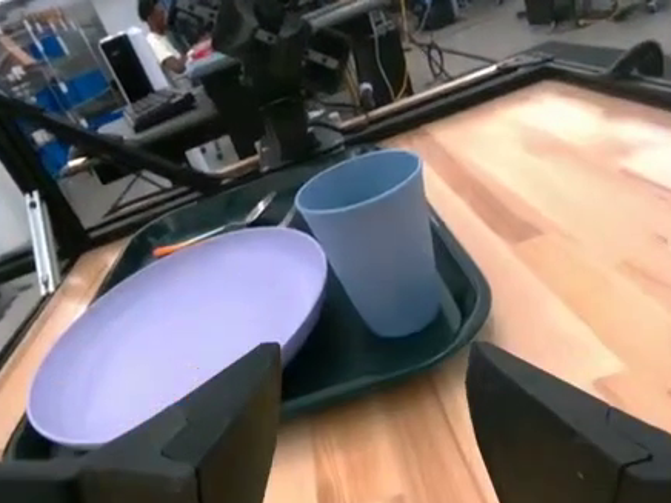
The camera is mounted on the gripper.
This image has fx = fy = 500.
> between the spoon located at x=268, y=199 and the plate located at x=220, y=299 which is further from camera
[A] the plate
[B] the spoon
[B]
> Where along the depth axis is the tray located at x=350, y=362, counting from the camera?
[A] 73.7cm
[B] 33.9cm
[B]
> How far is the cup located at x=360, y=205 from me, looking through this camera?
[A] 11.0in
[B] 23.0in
[A]
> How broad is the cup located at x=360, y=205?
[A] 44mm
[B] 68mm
[B]
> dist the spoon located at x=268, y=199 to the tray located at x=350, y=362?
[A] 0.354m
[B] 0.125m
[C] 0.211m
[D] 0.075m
[A]
